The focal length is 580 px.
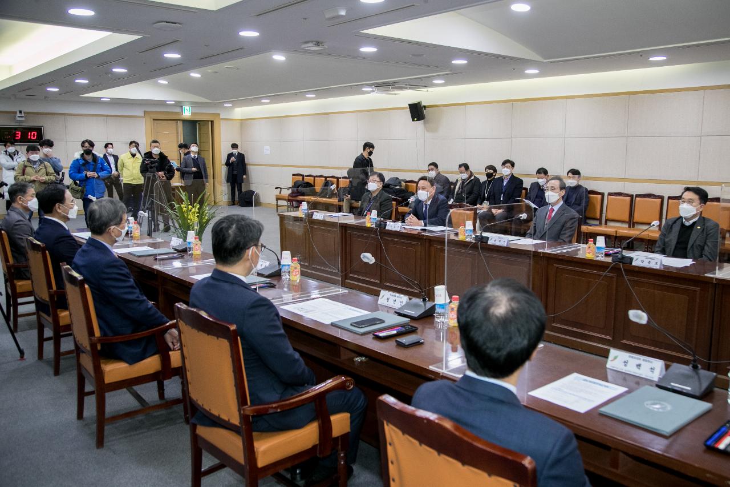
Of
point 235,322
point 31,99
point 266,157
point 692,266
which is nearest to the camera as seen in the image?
point 235,322

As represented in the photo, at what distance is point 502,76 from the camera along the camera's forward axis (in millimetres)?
8742

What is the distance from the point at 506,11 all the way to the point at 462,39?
0.60 metres

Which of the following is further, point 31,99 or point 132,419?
point 31,99

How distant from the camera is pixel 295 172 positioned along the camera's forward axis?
14438mm

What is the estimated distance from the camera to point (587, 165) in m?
8.64

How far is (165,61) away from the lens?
7387 mm

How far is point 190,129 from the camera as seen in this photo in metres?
15.6

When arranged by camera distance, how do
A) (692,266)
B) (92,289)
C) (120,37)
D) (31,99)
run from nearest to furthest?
1. (92,289)
2. (692,266)
3. (120,37)
4. (31,99)

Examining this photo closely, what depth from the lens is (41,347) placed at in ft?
13.9

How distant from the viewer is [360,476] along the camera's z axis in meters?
2.70

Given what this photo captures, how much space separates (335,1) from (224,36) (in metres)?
1.87

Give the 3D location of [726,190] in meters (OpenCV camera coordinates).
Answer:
(2.31, -0.34, 3.69)

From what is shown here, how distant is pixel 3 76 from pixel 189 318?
34.3ft

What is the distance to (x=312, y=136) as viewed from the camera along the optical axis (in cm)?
1384

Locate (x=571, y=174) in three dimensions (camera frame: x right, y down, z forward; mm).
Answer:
(3033, -1007, 8484)

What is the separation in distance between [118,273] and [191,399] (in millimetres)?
961

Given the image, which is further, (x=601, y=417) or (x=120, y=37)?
(x=120, y=37)

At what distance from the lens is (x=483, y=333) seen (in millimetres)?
1347

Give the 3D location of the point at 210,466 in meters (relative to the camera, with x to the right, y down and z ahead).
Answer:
(-0.75, 1.07, 2.78)

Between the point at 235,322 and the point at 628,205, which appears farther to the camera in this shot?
the point at 628,205

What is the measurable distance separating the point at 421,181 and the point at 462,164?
3.69 meters

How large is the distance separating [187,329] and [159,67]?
6656 mm
